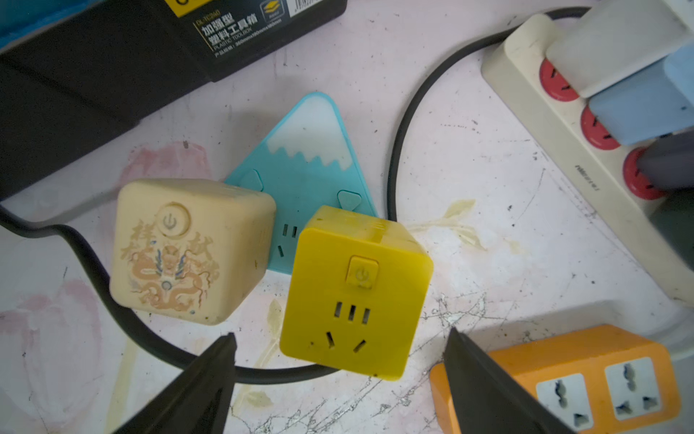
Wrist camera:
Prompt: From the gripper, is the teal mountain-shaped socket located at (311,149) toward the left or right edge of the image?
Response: Left

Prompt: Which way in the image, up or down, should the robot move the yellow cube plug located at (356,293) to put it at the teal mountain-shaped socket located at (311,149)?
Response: Up

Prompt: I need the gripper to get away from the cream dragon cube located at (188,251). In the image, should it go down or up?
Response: Down

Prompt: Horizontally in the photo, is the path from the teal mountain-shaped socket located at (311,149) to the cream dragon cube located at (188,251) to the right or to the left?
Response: Left

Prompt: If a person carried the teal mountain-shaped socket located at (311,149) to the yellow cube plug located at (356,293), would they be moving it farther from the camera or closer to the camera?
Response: Closer

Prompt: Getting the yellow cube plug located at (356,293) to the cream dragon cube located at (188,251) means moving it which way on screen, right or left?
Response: Left

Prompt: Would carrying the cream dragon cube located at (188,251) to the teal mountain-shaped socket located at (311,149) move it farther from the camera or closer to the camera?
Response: Farther

